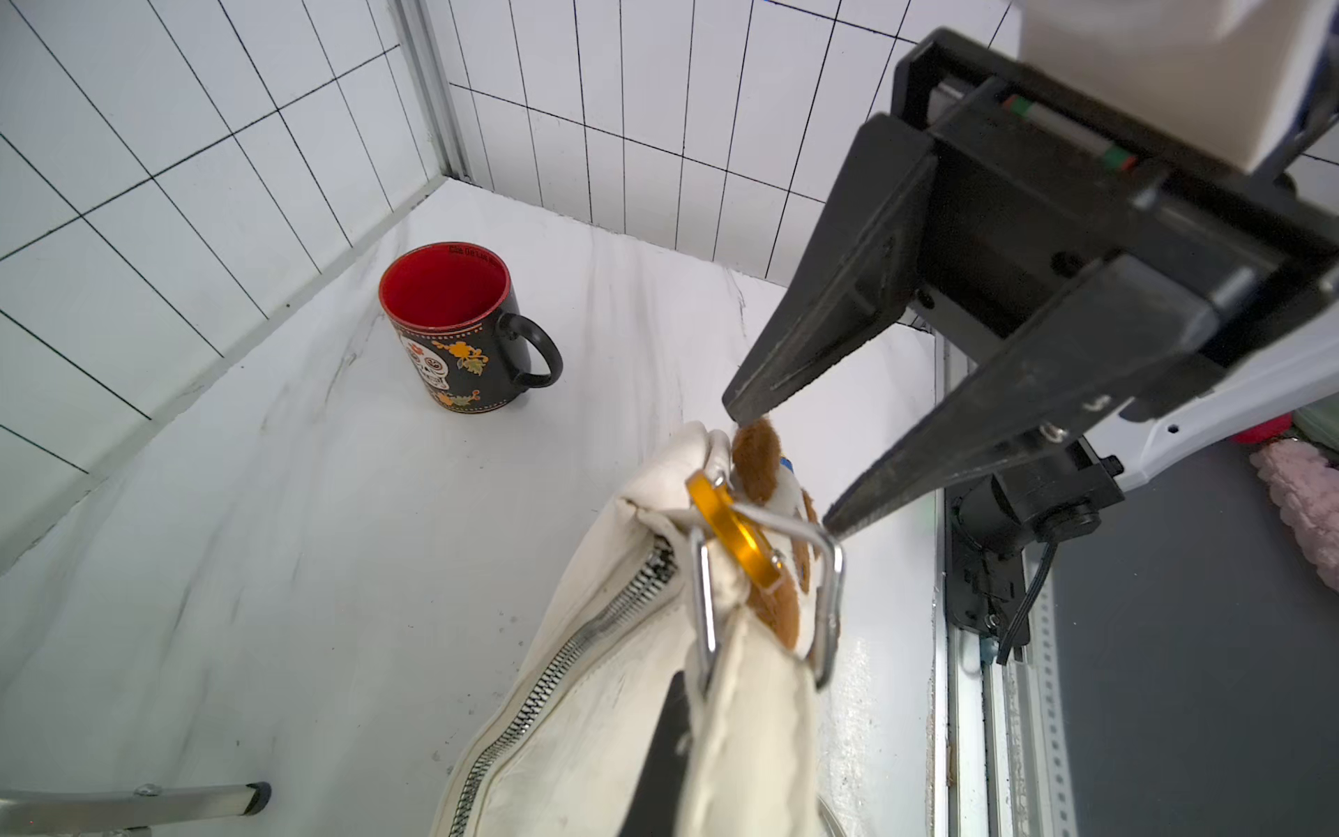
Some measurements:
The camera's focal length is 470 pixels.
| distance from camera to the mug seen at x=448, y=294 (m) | 0.427 |
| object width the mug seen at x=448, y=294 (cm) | 9.9 |
